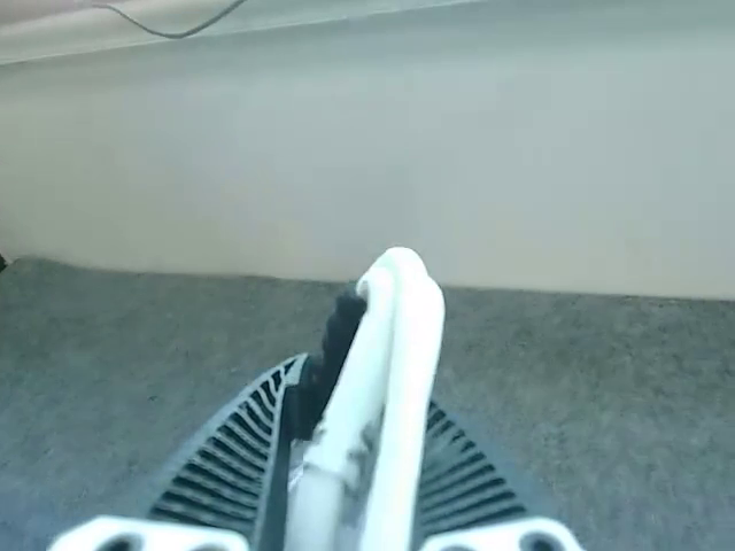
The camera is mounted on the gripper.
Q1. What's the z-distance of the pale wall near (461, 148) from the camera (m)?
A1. 0.381 m

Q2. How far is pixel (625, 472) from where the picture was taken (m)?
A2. 0.296 m

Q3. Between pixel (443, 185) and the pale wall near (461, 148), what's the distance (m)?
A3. 0.036 m

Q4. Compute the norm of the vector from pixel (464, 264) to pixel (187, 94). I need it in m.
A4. 0.262 m

